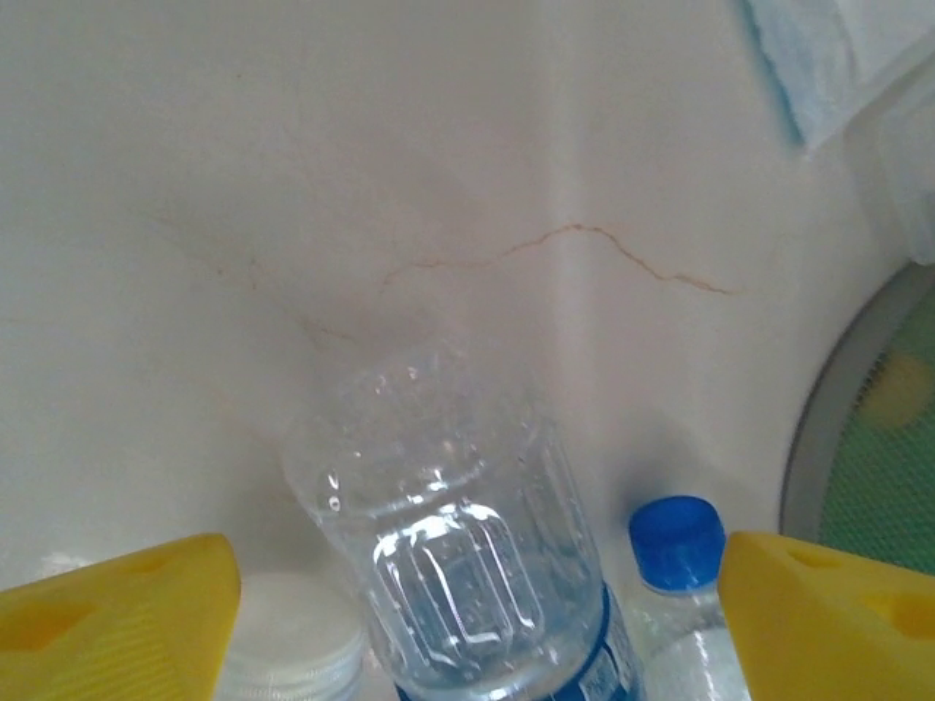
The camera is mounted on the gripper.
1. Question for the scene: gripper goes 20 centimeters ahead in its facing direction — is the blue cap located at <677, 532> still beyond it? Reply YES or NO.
NO
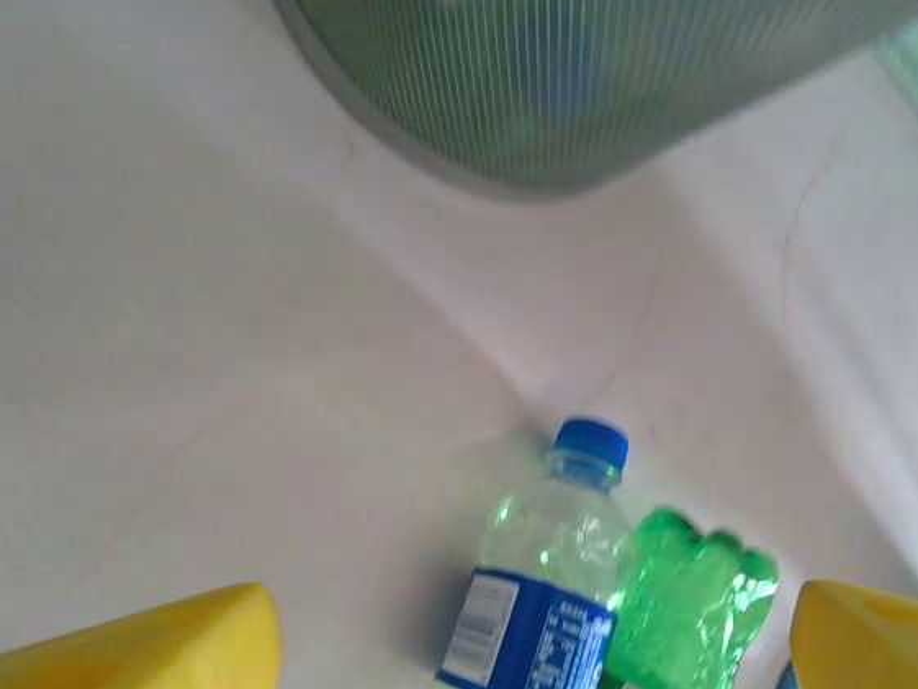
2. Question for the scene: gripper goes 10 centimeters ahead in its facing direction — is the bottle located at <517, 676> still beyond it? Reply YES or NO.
NO
